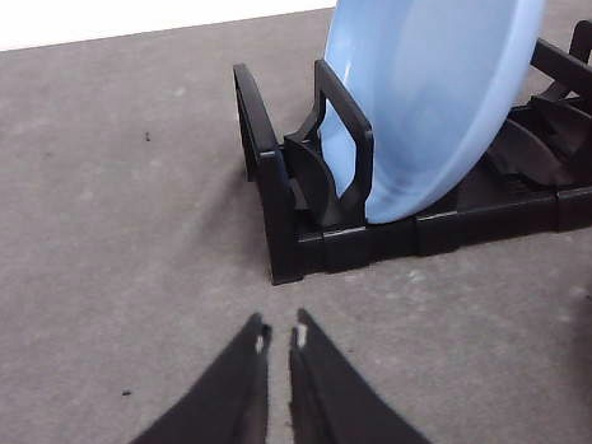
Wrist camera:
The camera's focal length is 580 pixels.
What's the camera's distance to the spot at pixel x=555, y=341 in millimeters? 264 mm
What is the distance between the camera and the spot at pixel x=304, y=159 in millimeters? 361 mm
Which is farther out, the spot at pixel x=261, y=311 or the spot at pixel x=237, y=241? the spot at pixel x=237, y=241
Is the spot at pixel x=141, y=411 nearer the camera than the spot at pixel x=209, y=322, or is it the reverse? the spot at pixel x=141, y=411
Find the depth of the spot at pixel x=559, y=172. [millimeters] 322 mm
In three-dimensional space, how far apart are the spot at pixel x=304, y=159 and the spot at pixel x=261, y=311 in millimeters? 112 mm
